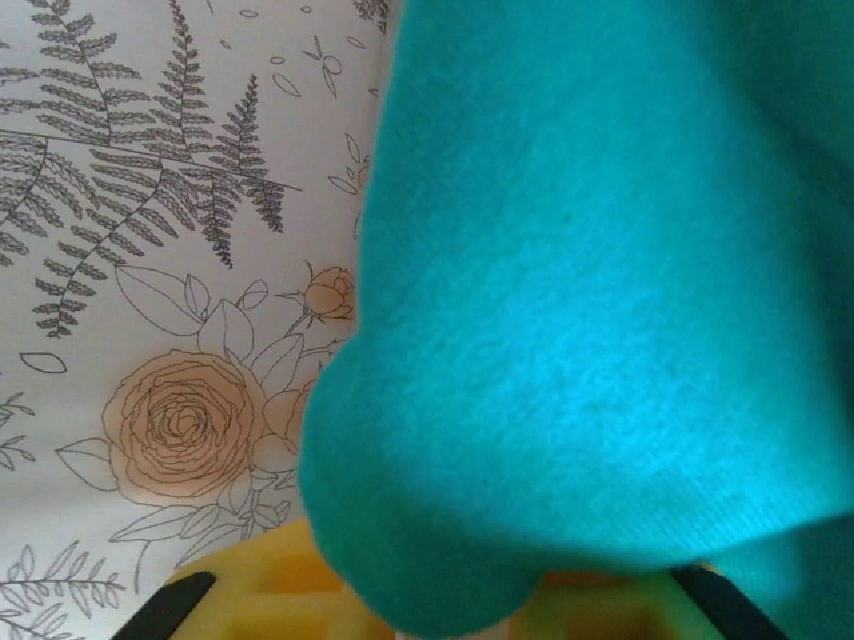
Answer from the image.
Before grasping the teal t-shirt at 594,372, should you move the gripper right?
yes
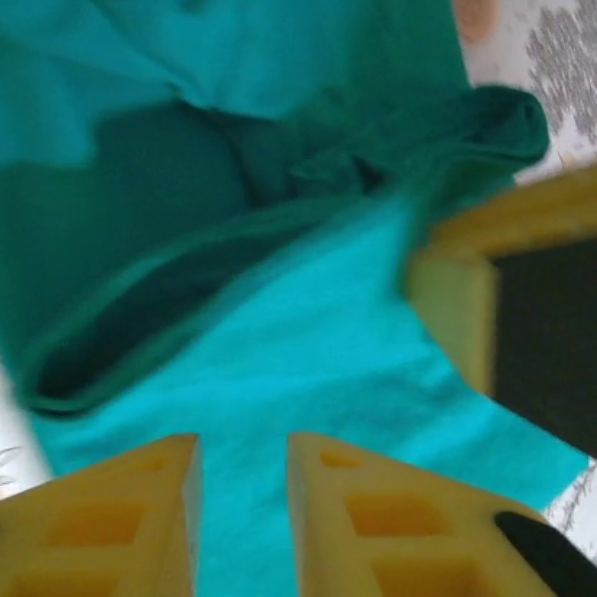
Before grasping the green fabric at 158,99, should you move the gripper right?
no
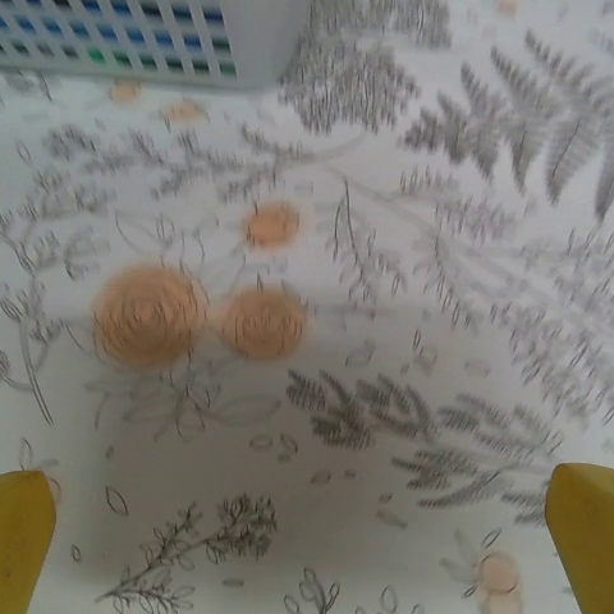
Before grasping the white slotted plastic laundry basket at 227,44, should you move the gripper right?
no
